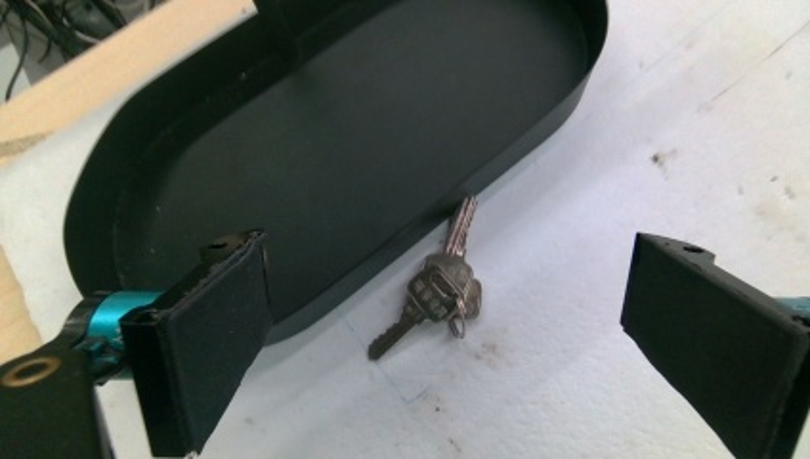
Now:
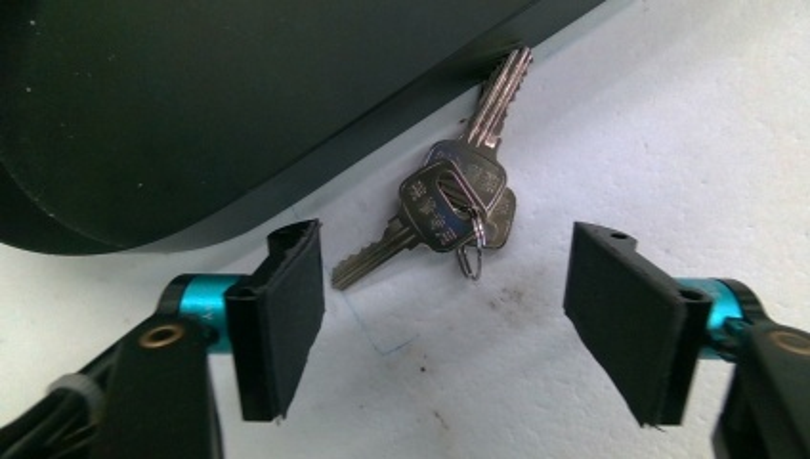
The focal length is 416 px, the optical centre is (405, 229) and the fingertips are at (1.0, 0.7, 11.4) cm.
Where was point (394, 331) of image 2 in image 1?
[414, 385]
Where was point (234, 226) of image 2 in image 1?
[305, 321]
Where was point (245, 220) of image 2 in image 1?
[310, 317]
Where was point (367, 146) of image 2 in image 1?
[384, 262]
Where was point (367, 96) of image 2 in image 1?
[379, 232]
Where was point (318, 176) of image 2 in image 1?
[355, 284]
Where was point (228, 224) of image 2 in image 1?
[300, 321]
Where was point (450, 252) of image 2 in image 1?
[445, 323]
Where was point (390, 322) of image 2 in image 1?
[411, 378]
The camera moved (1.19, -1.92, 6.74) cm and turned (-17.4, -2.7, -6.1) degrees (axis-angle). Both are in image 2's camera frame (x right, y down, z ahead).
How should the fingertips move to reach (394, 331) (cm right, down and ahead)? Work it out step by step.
Match in image 1: (414, 385)
Lens distortion: small
With the camera's turn undone = (414, 385) rotated by (17.4, 2.7, 6.1) degrees = (423, 253)
Shift in y = 253 - 331 = -78 px
Pixels from centre = 253 - 229 = 24 px
Depth = (focal length × move down - pixels from centre × move ahead) / shift = (416 × (-1.92) - 24 × 6.74) / (-78) = (-798.72 - 161.76) / (-78) = -960.48 / (-78) = 12.3 cm
Right of the camera = (x - centre x) × depth / focal length = (394 - 405) × 12.3 / 416 = -0.3 cm
Down from the camera = (y - centre y) × depth / focal length = (331 - 229) × 12.3 / 416 = 3.0 cm
Offset = (right, down, depth) - fingertips = (-0.3, 3.0, 12.3) - (1.0, 0.7, 11.4) = (-1.3, 2.3, 0.9) cm
Between the fingers? no
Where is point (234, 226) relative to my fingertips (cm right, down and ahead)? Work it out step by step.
Match in image 1: (305, 321)
Lens distortion: small
With the camera's turn undone = (305, 321) rotated by (17.4, 2.7, 6.1) degrees = (325, 183)
Shift in x = 325 - 234 = 91 px
Pixels from centre = 325 - 405 = -80 px
Depth = (focal length × move right - pixels from centre × move ahead) / shift = (416 × 1.19 - (-80) × 6.74) / 91 = (495.04 - (-539.2)) / 91 = 1034.24 / 91 = 11.4 cm
Right of the camera = (x - centre x) × depth / focal length = (234 - 405) × 11.4 / 416 = -4.7 cm
Down from the camera = (y - centre y) × depth / focal length = (226 - 229) × 11.4 / 416 = -0.1 cm
Offset = (right, down, depth) - fingertips = (-4.7, -0.1, 11.4) - (1.0, 0.7, 11.4) = (-5.7, -0.8, 0.0) cm
Between the fingers? no
